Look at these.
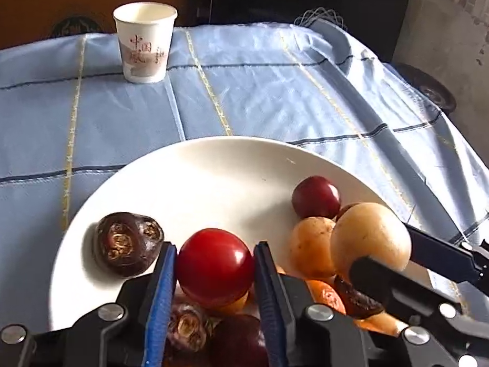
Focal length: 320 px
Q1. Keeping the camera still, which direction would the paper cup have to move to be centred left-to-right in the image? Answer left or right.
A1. right

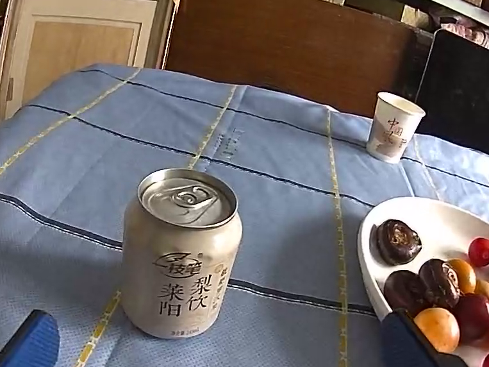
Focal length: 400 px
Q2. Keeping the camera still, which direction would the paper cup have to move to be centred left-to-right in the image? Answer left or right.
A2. left

